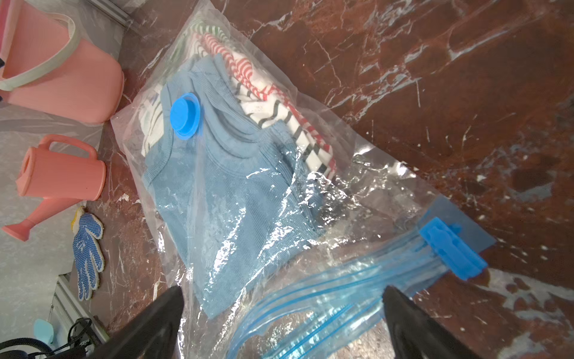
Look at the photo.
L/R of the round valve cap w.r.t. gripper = left
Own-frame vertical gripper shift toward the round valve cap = up
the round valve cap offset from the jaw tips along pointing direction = 16.6cm
